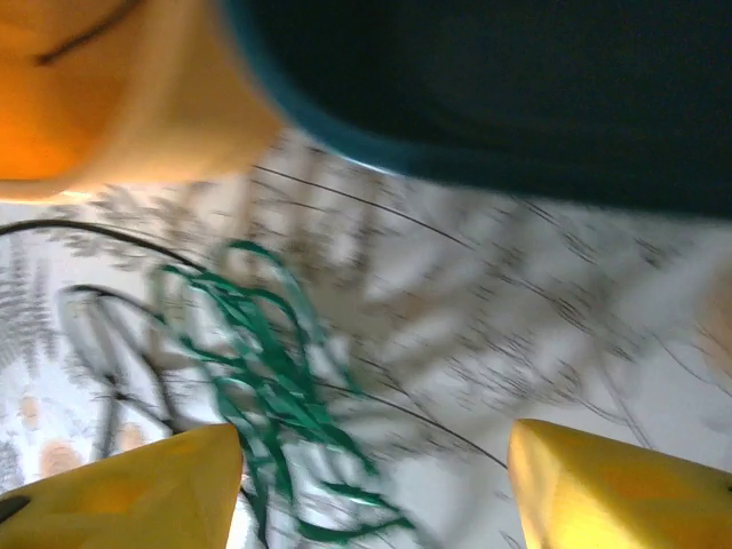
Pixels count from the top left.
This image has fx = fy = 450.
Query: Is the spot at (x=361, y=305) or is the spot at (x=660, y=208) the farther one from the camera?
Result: The spot at (x=361, y=305) is deeper.
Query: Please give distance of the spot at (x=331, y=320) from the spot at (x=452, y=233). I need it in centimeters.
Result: ~5.0 centimetres
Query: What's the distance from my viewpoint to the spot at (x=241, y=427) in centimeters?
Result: Roughly 17.1 centimetres.
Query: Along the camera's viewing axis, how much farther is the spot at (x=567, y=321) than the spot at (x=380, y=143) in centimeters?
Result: 5.3 centimetres more distance.
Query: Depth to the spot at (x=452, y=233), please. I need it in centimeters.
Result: Estimated at 13.3 centimetres.
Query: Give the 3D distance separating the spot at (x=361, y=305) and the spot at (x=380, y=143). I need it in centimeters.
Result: That's roughly 8.3 centimetres.
